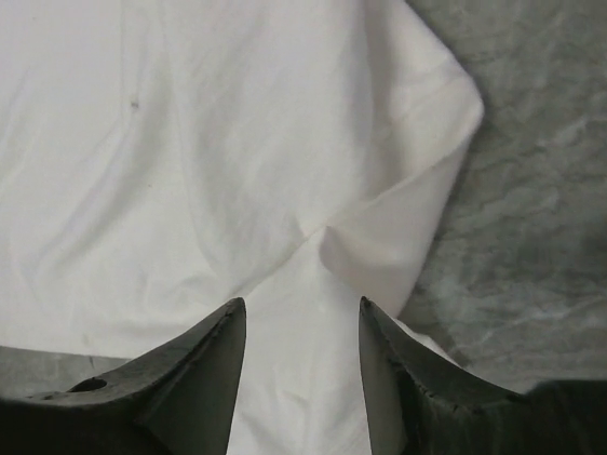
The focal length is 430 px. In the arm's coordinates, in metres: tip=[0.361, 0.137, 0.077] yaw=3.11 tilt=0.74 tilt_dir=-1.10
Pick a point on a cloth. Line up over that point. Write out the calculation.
Cloth: at (173, 157)
Spot straight below the gripper: (345, 276)
Offset right in the image ~ -0.108 m
Offset up in the image ~ 0.051 m
Image right, in the arm's axes = (cos(yaw), sin(yaw)) = (cos(3.11), sin(3.11)) = (-1.000, 0.032)
Image up, in the arm's axes = (-sin(yaw), cos(yaw)) = (-0.032, -1.000)
Move = offset right * image right + offset up * image up = -0.108 * (-1.000, 0.032) + 0.051 * (-0.032, -1.000) = (0.106, -0.054) m
New position = tip + move = (0.361, 0.137) + (0.106, -0.054) = (0.467, 0.083) m
Length of the move = sqrt(0.106**2 + (-0.054)**2) = 0.119 m
Lined up before moving (within 0.02 m)? 0.119 >= 0.02, so no
